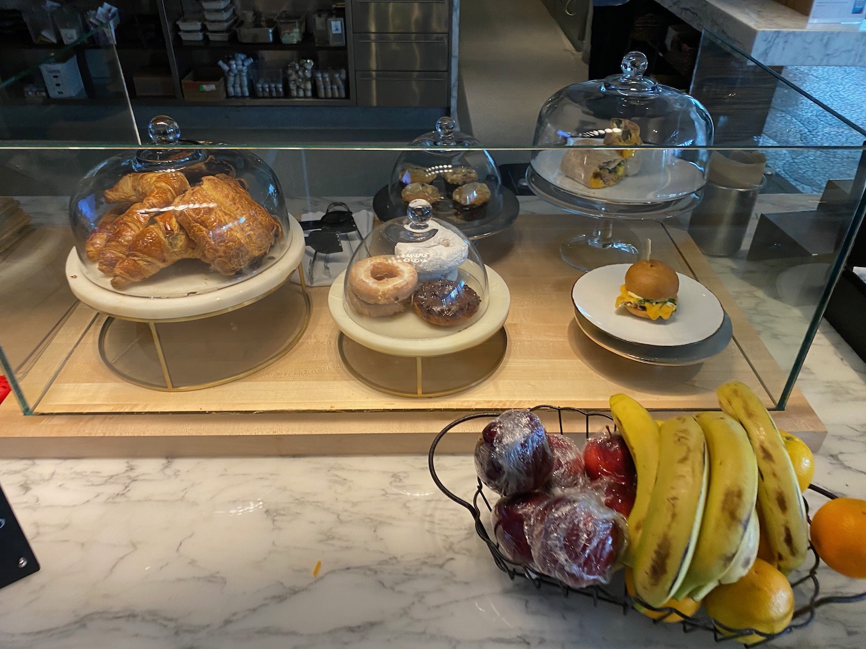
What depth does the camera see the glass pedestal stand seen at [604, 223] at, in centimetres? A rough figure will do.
122
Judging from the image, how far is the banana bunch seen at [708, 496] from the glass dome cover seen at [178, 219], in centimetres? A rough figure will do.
68
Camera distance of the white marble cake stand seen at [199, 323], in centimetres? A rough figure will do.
110
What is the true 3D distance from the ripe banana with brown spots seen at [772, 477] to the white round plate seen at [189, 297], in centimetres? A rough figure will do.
68
